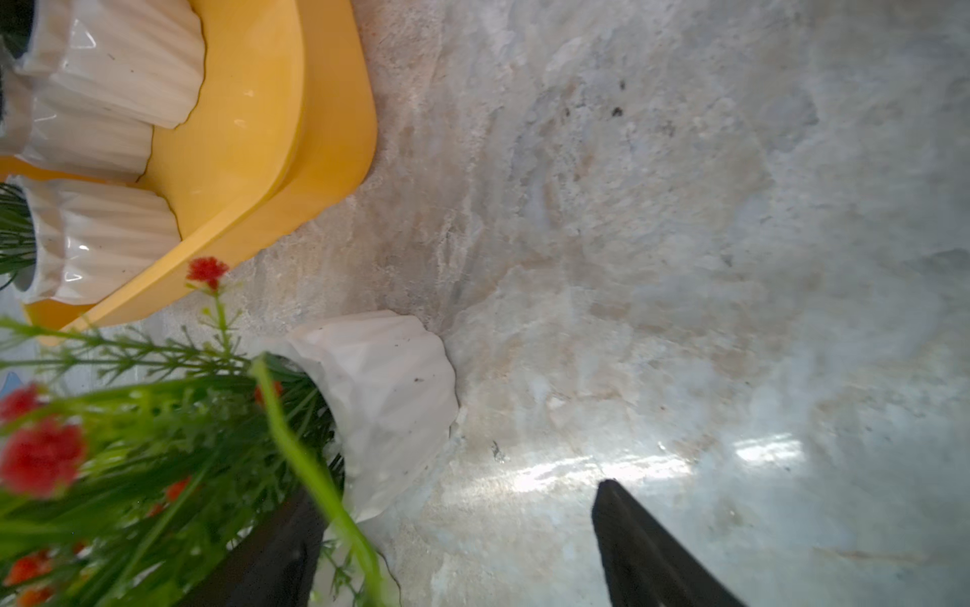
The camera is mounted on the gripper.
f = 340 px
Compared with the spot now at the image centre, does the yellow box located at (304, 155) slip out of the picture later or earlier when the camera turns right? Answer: Earlier
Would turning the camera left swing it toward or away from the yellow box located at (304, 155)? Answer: Toward
